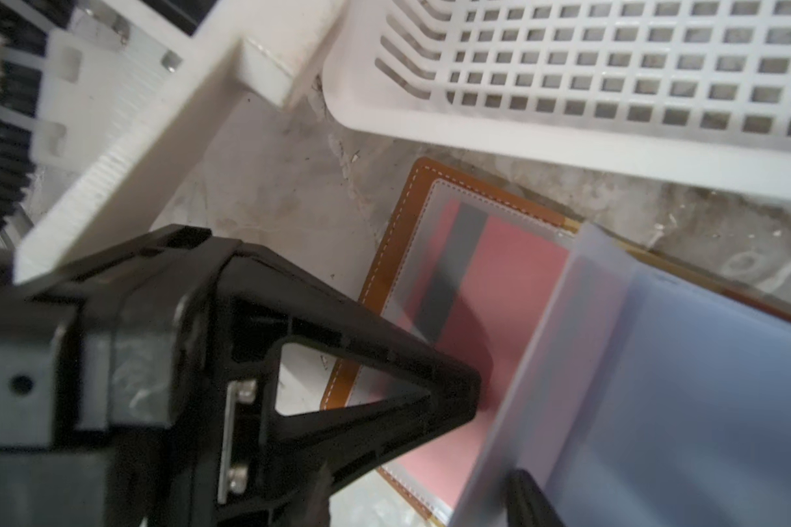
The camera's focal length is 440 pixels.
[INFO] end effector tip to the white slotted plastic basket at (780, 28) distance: 145 millimetres.
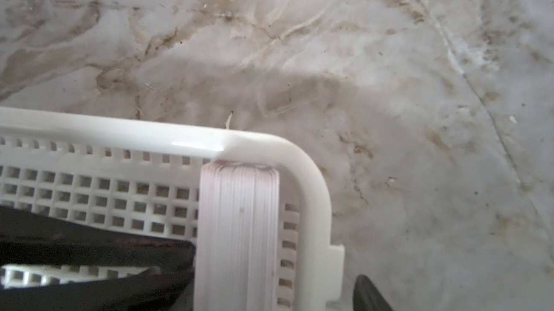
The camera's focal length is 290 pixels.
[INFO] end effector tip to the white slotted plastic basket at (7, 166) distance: 137 millimetres.
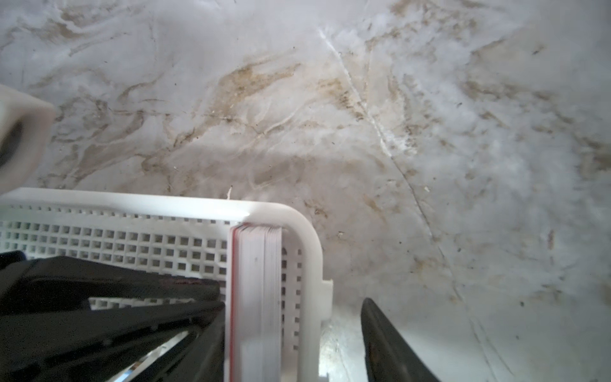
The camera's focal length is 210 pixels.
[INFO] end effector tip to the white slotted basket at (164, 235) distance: 95 millimetres.
